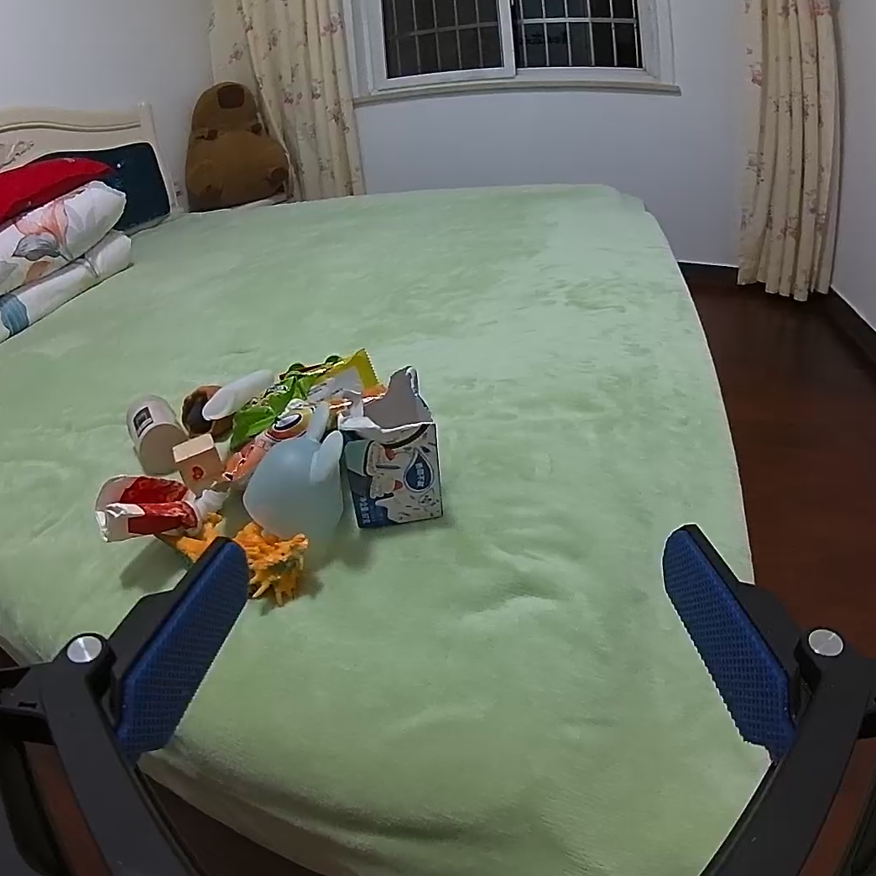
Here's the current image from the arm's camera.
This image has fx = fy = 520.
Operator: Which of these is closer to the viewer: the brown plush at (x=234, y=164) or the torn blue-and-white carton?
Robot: torn blue-and-white carton
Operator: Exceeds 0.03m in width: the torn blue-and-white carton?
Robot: yes
